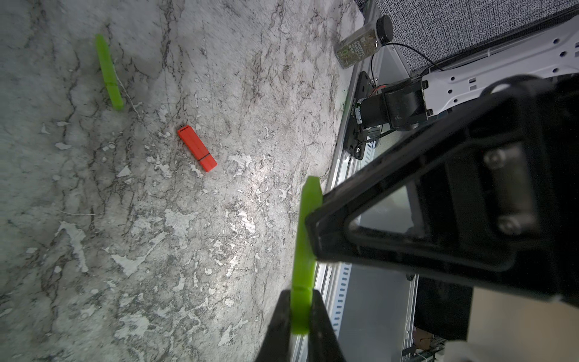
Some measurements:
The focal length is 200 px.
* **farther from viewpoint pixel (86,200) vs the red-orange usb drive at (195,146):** red-orange usb drive at (195,146)
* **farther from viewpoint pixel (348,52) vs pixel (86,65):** pixel (348,52)
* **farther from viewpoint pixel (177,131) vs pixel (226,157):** pixel (226,157)
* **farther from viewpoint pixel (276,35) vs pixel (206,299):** pixel (276,35)
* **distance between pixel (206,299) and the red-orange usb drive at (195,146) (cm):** 18.1
